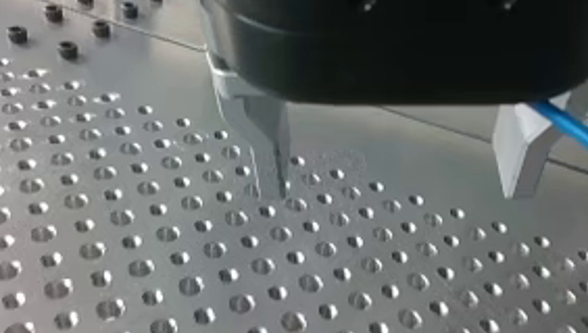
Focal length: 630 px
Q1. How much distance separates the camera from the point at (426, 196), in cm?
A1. The camera is 29.7 cm from the point at (426, 196).

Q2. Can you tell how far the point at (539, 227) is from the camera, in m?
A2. Roughly 0.291 m.

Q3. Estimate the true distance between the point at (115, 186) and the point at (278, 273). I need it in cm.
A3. roughly 8.1 cm

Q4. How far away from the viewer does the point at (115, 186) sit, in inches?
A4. That's 10.8 in.

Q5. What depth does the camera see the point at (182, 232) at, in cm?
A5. Depth: 26.0 cm.

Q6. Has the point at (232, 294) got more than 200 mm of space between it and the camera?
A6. yes

